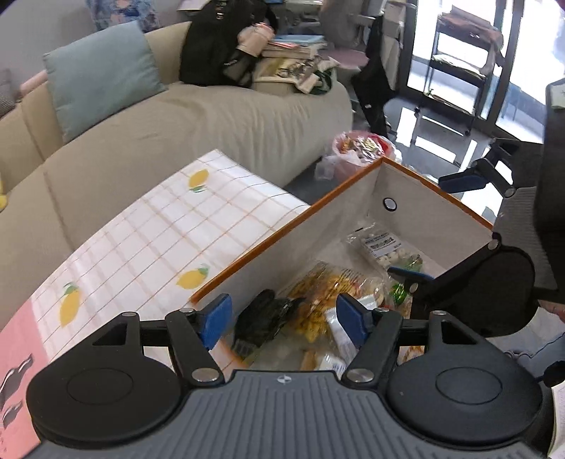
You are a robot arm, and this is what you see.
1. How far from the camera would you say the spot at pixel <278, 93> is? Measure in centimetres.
78.5
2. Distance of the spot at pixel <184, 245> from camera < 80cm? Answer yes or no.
Yes.
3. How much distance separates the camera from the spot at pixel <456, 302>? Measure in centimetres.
12.8
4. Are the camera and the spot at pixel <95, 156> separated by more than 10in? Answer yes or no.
Yes.
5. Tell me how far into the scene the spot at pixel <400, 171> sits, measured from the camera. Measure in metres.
0.317
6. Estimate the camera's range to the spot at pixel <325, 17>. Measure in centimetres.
79.8
